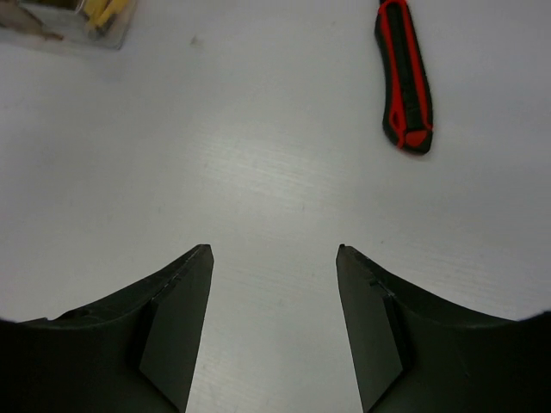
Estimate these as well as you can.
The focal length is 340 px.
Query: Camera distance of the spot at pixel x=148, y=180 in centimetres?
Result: ~32.8 cm.
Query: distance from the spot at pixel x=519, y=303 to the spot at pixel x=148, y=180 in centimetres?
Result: ~32.9 cm.
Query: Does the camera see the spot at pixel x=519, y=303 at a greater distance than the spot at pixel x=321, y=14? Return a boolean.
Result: False
